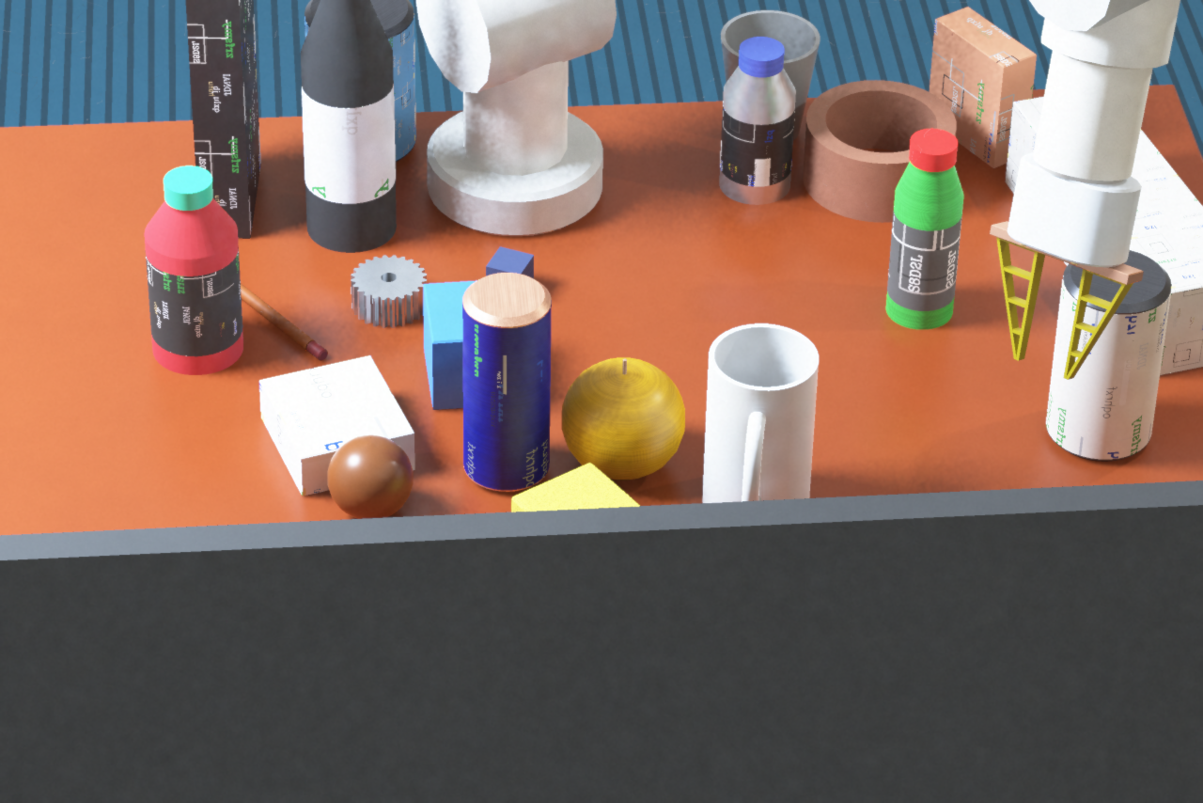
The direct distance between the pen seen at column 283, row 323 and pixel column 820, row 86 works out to 1.95 metres.
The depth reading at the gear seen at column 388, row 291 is 2.41 metres.
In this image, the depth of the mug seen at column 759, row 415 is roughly 2.20 metres.
